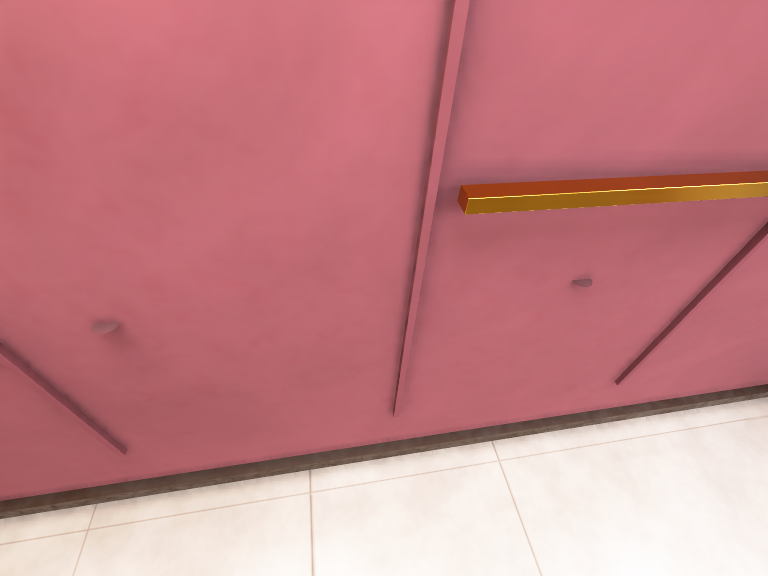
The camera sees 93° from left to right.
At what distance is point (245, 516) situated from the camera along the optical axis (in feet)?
4.006

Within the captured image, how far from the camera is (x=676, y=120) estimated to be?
1.948 feet

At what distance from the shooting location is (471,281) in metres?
0.792

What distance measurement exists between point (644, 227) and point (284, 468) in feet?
4.173

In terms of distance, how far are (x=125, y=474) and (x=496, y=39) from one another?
4.972 ft

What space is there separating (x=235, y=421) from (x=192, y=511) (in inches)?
17.71

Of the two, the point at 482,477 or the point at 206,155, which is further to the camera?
the point at 482,477

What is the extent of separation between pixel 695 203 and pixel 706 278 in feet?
1.035

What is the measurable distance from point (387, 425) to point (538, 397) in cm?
54.0

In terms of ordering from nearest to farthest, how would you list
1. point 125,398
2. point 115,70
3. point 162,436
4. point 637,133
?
point 115,70 < point 637,133 < point 125,398 < point 162,436

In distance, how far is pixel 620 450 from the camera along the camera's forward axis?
1.434 meters

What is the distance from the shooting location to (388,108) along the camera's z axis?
1.656 ft

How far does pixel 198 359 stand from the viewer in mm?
826

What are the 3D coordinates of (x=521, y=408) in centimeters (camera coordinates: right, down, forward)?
(50.1, 43.9, 134.2)

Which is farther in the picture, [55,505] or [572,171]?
[55,505]

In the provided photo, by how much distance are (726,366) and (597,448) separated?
56.5 cm

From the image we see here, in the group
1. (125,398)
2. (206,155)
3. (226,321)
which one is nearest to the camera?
(206,155)

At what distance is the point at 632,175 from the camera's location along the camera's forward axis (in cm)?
65.9

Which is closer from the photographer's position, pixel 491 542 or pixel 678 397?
pixel 491 542

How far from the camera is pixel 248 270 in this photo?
2.189 ft

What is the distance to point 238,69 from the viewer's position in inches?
17.44

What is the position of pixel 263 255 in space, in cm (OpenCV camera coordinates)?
(-21.2, -5.7, 64.9)

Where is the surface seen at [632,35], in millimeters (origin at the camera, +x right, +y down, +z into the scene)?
(331, -336, 490)
